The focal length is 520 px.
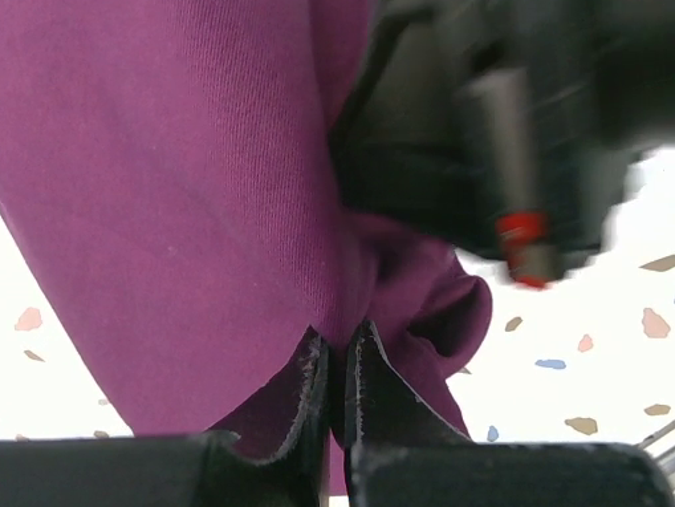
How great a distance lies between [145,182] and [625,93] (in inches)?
6.07

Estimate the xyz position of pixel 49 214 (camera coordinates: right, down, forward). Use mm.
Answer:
(-110, -15, 206)

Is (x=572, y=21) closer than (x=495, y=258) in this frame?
Yes

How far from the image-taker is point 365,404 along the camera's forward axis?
0.087 meters

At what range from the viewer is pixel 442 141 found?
125 millimetres

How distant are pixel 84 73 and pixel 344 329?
0.130 m

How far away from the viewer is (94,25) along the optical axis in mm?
168

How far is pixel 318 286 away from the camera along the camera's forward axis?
0.129 metres

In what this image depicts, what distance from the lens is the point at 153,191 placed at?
0.185 m

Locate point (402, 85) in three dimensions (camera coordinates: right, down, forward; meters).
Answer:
(0.016, -0.041, 0.123)

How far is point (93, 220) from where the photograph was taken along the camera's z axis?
20.1 centimetres

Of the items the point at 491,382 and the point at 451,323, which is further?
the point at 491,382

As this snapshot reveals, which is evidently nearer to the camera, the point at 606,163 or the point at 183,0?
the point at 606,163

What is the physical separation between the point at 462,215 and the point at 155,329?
0.135m

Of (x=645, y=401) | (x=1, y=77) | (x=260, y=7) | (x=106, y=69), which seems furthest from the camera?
(x=645, y=401)

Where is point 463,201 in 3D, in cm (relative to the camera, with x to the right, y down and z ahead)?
(3.2, -1.3, 12.7)

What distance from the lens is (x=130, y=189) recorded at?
0.619 ft

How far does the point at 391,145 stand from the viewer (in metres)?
0.135

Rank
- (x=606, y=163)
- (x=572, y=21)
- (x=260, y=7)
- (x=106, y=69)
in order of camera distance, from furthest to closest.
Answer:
(x=106, y=69) → (x=260, y=7) → (x=606, y=163) → (x=572, y=21)

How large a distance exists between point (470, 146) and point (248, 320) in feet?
0.381

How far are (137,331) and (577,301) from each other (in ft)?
0.649

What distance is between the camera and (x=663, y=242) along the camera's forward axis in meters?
0.226
